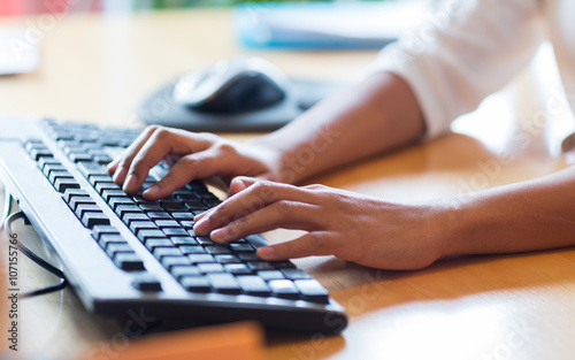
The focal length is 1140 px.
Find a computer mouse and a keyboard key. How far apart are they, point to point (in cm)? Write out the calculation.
Computer mouse: pixel (232, 86), depth ≈ 98.1 cm
Keyboard key: pixel (312, 290), depth ≈ 64.9 cm
Difference in the image plane ≈ 15.5 cm
Depth difference = 98.1 - 64.9 = 33.2 cm
Straight-line distance = √(difference in the image plane² + depth difference²) = √(15.5² + 33.2²) = 36.6 cm
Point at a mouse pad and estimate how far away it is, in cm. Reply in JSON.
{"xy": [235, 121], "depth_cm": 97.5}
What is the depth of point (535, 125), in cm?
100.1
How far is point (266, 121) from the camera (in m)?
0.97
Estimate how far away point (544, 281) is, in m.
0.72
